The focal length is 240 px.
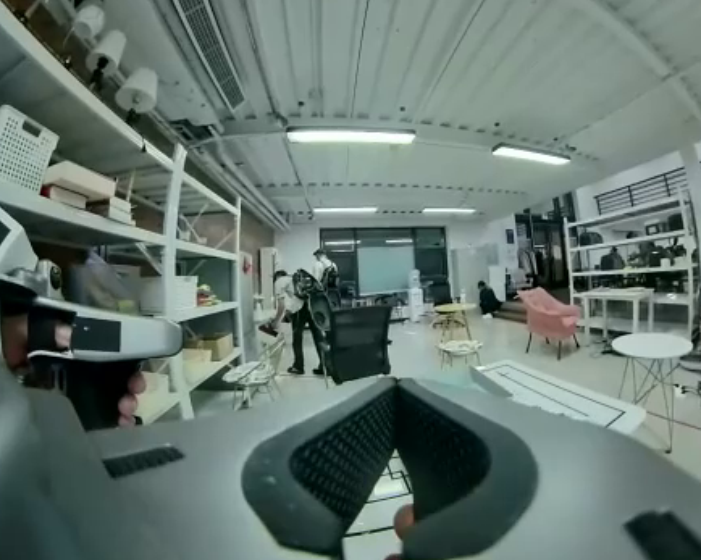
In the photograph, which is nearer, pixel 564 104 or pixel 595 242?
pixel 564 104

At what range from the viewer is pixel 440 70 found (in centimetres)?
154.9

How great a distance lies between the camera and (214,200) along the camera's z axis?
6.090ft

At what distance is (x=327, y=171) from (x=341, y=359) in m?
3.026

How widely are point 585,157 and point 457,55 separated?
9.749ft

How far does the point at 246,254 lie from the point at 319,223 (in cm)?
297.9

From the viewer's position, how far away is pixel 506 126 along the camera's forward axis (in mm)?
2181

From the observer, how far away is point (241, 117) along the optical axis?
2.274 m

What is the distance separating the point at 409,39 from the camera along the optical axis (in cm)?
128.7

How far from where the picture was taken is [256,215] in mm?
4878

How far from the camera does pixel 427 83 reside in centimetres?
173.3

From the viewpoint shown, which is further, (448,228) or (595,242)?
(448,228)

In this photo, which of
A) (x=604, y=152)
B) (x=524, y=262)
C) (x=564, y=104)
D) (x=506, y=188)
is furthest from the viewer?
(x=524, y=262)

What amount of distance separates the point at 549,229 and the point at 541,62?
16.647 feet

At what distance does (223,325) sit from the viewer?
2.329 m

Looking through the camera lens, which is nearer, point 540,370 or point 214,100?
point 214,100

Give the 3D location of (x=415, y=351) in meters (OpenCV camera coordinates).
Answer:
(1.014, 1.147, 3.726)

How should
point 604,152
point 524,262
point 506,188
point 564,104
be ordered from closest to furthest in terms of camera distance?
point 564,104 < point 604,152 < point 506,188 < point 524,262

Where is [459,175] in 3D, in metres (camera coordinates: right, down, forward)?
(1.834, -1.812, 3.673)

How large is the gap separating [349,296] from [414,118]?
3.844 m

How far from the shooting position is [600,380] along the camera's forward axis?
5.084 feet

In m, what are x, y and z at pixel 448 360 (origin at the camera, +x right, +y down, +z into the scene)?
(1.276, 1.107, 3.027)

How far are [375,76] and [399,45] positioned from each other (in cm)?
38.5
